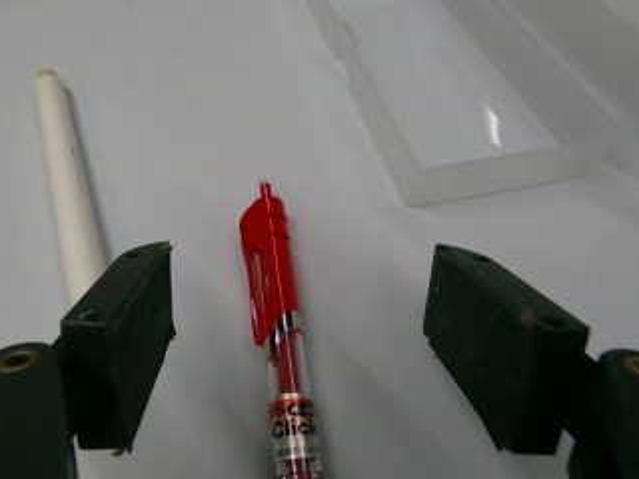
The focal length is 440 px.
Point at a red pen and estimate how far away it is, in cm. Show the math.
Pixel: (276, 318)
Endpoints: (253, 336), (301, 328)
Size in pixels = sqrt((301 - 253)^2 + (336 - 328)^2) = 49 px
Physical size: about 1.4 cm
Depth = focal length * physical size / size in pixels = 440 * 1.4 / 49 = 12.6 cm
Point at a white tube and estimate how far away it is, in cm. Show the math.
Pixel: (82, 256)
Endpoints: (51, 187), (85, 182)
Size in pixels = sqrt((85 - 51)^2 + (187 - 182)^2) = 34 px
Physical size: about 1.2 cm
Depth = focal length * physical size / size in pixels = 440 * 1.2 / 34 = 15.5 cm
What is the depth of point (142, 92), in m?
0.203
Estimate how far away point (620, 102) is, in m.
0.177
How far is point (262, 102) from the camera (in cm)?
19.2
